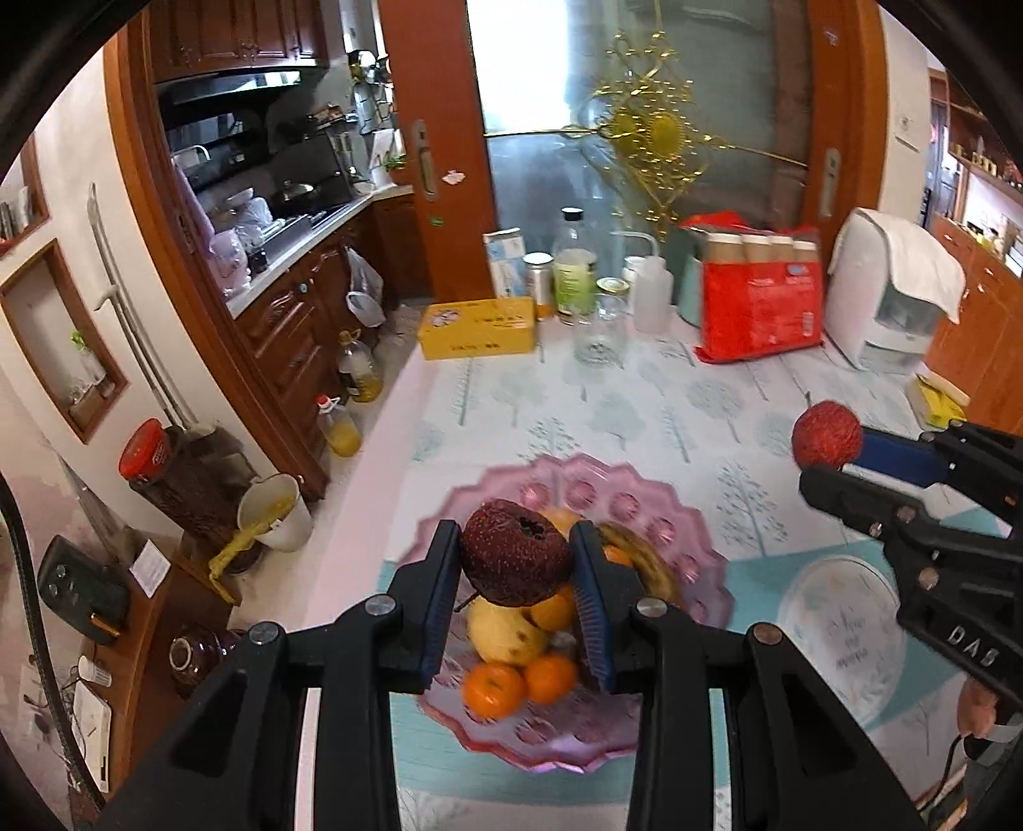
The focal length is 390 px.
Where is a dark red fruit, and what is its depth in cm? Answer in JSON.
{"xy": [516, 558], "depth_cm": 10.2}
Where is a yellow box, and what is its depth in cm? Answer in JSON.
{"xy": [474, 327], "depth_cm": 58.4}
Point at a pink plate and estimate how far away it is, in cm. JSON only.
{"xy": [591, 728], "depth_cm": 22.3}
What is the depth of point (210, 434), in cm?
103.6
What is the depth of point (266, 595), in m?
1.08
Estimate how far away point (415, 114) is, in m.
0.48
